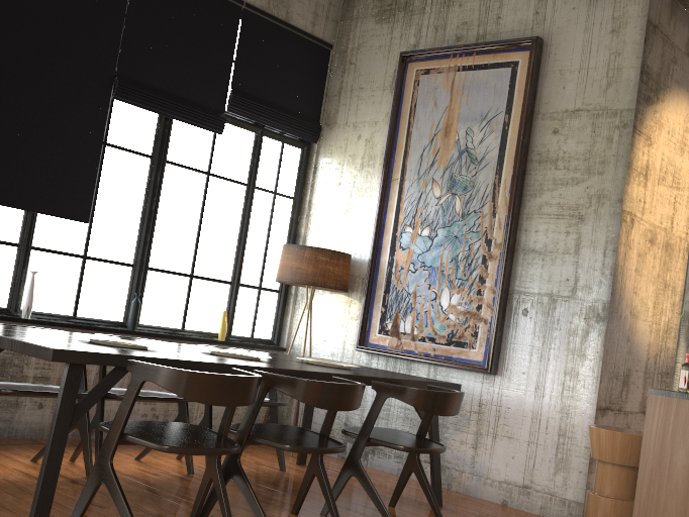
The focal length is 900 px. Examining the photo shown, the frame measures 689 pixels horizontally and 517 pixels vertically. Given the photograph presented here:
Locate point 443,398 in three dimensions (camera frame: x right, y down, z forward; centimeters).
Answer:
(69, 97, 620)

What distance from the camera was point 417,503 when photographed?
7243 mm

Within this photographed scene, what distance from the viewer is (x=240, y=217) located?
9367 mm

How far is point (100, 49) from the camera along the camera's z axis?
26.2ft

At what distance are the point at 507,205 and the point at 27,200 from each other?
164 inches

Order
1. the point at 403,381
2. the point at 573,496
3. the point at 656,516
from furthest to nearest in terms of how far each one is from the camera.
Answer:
the point at 573,496 > the point at 403,381 > the point at 656,516

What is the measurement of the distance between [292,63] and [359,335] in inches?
119

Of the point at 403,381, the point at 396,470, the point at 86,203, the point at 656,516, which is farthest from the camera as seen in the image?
the point at 396,470

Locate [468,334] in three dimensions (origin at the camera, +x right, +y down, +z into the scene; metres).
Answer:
(1.14, 0.70, 8.18)

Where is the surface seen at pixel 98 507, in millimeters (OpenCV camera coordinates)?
(-1523, 1545, 5619)

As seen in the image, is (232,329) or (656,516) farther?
(232,329)

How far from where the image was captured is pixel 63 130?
7.77 metres

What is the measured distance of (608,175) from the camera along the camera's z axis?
297 inches

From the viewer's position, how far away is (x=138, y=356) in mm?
5084

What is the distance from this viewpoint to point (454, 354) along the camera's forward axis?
27.1 feet

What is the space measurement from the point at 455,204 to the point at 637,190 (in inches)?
68.1

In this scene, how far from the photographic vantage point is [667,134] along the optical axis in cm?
797

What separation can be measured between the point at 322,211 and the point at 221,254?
126cm

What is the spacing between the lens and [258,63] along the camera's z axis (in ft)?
30.5

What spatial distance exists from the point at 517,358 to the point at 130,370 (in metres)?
4.03

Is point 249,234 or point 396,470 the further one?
point 249,234

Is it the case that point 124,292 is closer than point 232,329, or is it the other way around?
point 124,292

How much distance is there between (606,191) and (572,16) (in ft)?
5.59
